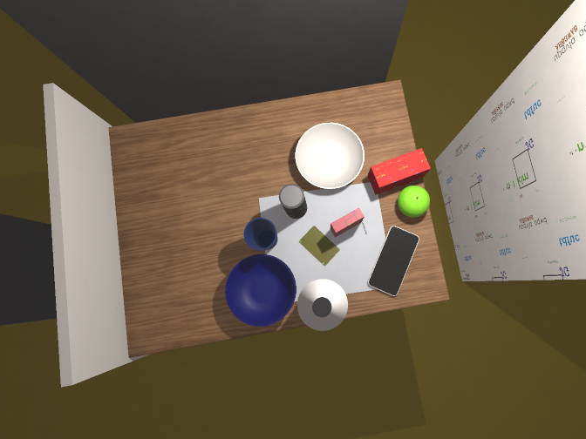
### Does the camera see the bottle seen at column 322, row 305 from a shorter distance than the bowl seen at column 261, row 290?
yes

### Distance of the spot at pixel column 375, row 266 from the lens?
Its depth is about 892 mm.

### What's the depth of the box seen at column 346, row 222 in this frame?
Estimated at 836 mm.

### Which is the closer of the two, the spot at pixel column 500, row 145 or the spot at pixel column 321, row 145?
The spot at pixel column 321, row 145, by the look of it.

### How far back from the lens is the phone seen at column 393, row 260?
890 mm, roughly.

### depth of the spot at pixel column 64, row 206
Around 788 mm.

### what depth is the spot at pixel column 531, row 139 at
996 mm.

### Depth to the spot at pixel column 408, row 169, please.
About 855 mm.

